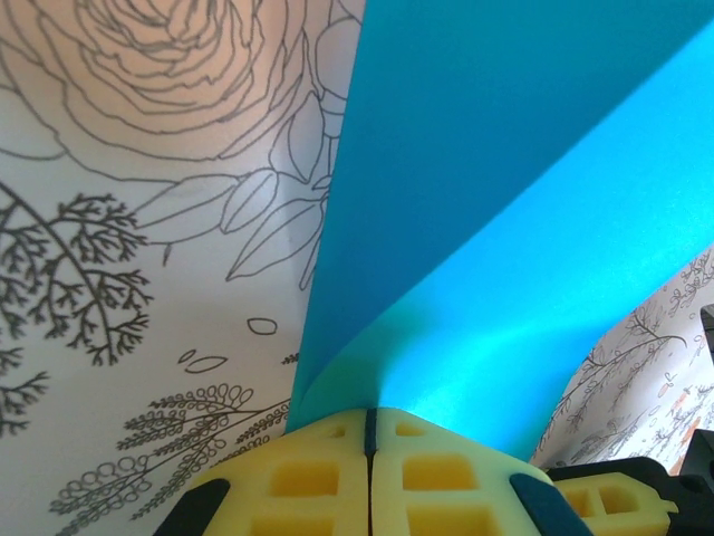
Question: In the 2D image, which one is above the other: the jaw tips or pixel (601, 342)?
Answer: pixel (601, 342)

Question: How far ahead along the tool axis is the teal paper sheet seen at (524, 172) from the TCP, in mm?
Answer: 6 mm

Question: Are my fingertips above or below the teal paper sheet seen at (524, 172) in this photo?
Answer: below

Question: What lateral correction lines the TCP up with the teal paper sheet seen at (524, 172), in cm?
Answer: right by 2.7 cm

